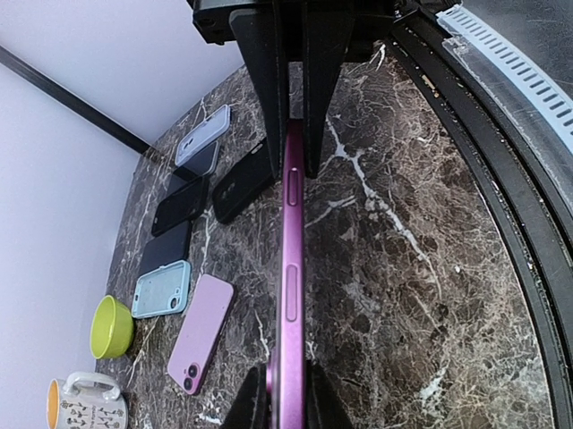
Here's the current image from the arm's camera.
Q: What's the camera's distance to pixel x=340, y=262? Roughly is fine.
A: 27 centimeters
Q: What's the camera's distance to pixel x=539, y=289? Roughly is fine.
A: 15 centimeters
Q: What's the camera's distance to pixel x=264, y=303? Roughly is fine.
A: 31 centimeters
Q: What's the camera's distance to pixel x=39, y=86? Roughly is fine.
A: 64 centimeters
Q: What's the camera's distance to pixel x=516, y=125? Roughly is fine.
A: 20 centimeters
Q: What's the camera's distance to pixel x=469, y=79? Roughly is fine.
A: 25 centimeters
